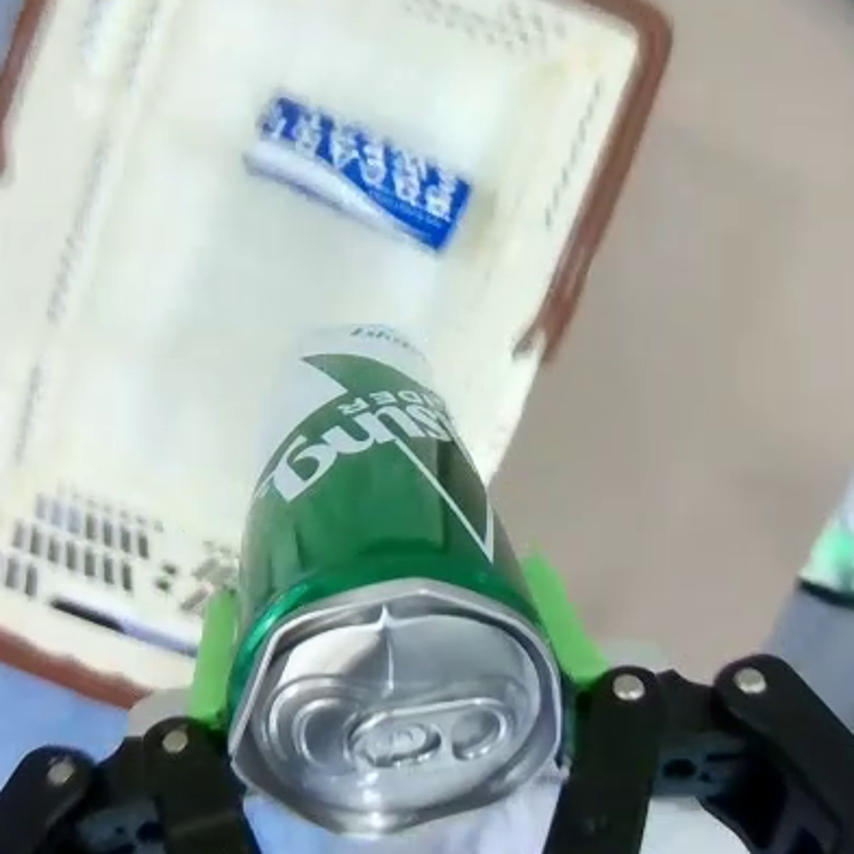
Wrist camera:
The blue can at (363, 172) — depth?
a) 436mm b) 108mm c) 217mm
a) 436mm
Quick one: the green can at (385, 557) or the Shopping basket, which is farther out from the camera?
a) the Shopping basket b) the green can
a) the Shopping basket
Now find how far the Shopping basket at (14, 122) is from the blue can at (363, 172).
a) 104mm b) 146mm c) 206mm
c) 206mm
